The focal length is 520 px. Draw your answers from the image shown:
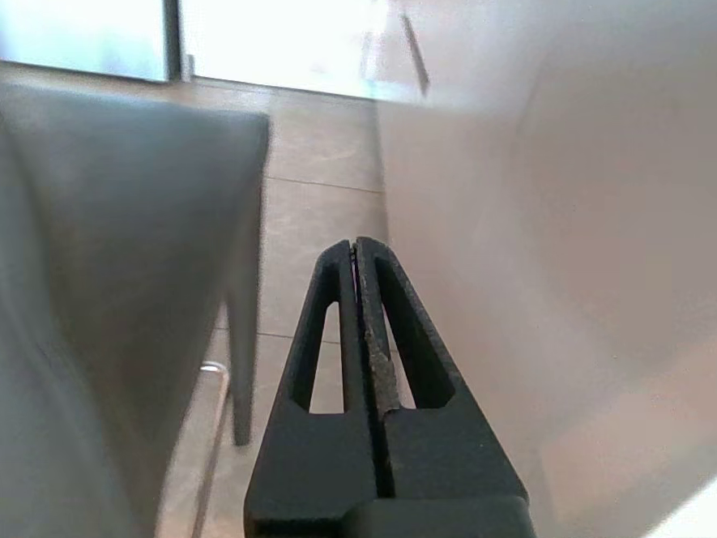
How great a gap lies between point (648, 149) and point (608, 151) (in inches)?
1.57

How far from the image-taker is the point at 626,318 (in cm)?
30.2

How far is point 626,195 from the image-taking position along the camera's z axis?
1.053 ft

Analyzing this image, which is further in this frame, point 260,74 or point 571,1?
point 260,74

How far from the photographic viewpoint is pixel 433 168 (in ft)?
2.814

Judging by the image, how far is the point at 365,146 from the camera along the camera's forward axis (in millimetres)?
1733

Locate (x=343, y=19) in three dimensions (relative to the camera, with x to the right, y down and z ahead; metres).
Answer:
(-0.053, -0.847, 1.776)

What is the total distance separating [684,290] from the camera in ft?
0.857

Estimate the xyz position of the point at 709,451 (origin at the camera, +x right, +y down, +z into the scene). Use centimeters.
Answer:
(14.8, 7.8, 23.3)

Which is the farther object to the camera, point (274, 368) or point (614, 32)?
point (274, 368)

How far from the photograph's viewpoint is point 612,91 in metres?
0.354

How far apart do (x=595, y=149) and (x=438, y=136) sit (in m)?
0.505

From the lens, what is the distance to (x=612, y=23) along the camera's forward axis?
369 millimetres

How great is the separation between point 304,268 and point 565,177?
85.1 cm

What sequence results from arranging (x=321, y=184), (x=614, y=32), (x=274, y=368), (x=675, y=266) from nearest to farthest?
(x=675, y=266)
(x=614, y=32)
(x=274, y=368)
(x=321, y=184)

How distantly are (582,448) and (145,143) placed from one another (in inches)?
14.88

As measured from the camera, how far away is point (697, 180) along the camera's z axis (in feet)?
0.869

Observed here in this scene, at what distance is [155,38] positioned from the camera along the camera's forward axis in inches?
67.60

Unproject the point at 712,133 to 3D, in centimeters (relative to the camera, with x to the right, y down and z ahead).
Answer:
(16.6, -6.4, 26.1)

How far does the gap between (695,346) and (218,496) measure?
69.0cm

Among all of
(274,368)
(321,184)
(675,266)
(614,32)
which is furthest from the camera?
(321,184)

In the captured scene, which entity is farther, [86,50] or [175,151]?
[86,50]

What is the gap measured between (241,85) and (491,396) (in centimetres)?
175.4
